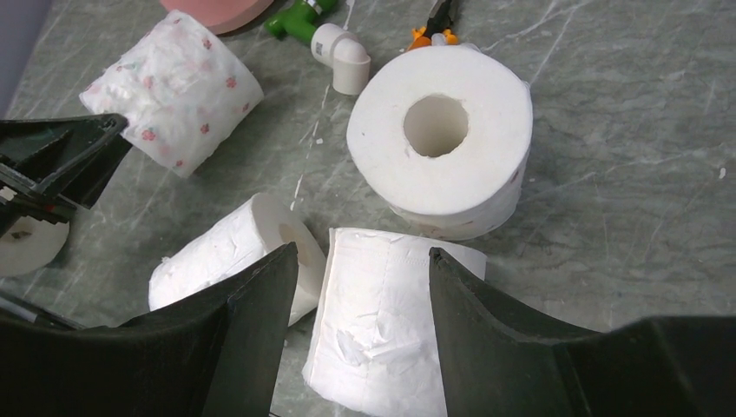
Q1. Which is nearer the left edge of the frame, the plain embossed roll seen at <440, 123> or the rose-dotted paper towel roll seen at <180, 86>?
A1. the rose-dotted paper towel roll

Q2. Measured horizontally, which is nearer the right border of the photo: the rose-dotted paper towel roll seen at <180, 86> or the plain embossed roll seen at <440, 123>?
A2. the plain embossed roll

